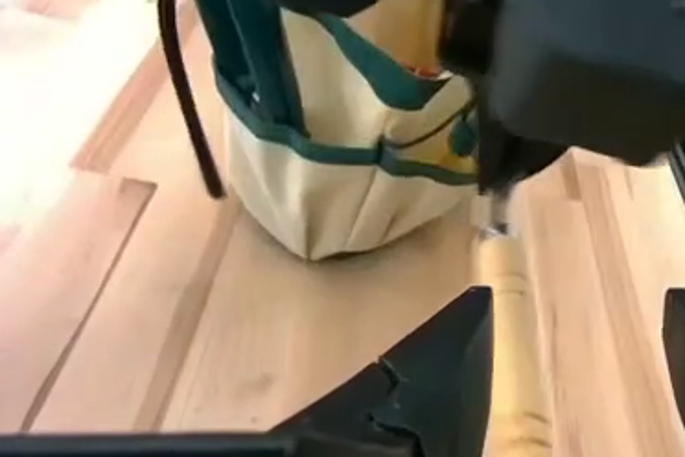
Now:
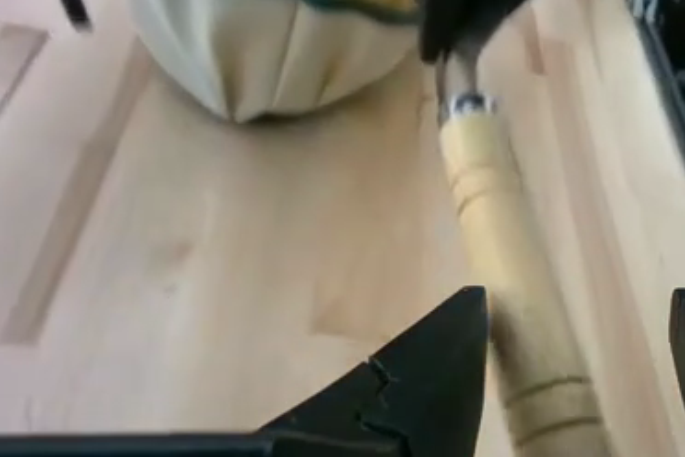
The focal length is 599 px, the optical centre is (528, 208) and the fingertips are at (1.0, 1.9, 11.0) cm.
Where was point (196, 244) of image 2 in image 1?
[276, 375]
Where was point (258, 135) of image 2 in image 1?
[329, 270]
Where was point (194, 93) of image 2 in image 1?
[280, 239]
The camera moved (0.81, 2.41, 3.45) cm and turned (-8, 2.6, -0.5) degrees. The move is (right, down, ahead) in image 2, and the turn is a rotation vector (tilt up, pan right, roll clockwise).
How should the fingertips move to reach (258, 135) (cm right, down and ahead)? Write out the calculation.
Match in image 1: (329, 270)
Lens distortion: small
With the camera's turn undone = (329, 270) rotated by (8, -2.6, 0.5) degrees = (299, 185)
Shift in y = 185 - 135 = 50 px
Pixels from centre = 185 - 208 = -23 px
Depth = (focal length · move down - pixels from centre · move ahead) / shift = (599 · 2.41 - (-23) · 3.45) / 50 = (1443.59 - (-79.35)) / 50 = 1522.94 / 50 = 30.5 cm
Right of the camera = (x - centre x) · depth / focal length = (258 - 528) · 30.5 / 599 = -13.7 cm
Down from the camera = (y - centre y) · depth / focal length = (135 - 208) · 30.5 / 599 = -3.7 cm
From the fingertips = (right, down, depth) - fingertips = (-13.7, -3.7, 30.5) - (1.0, 1.9, 11.0) = (-14.7, -5.6, 19.5) cm
Between the fingers? no
